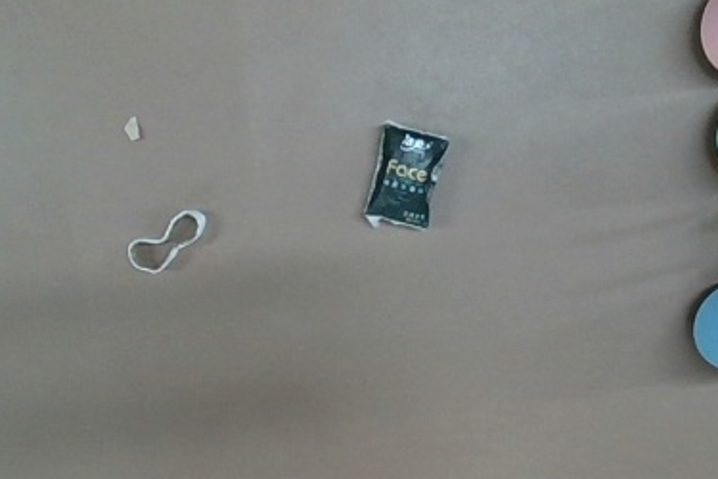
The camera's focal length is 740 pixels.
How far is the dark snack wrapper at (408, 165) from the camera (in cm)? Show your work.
True span: about 7.4 cm
Endpoints: (394, 224), (417, 133)
Span in the image = sqrt((417 - 394)^2 + (224 - 133)^2) = 94 px
Depth = focal length * true span / span in the image = 740 * 7.4 / 94 = 58.3 cm
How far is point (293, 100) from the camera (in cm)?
58.6
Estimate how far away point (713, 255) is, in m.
0.62
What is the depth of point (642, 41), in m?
0.58
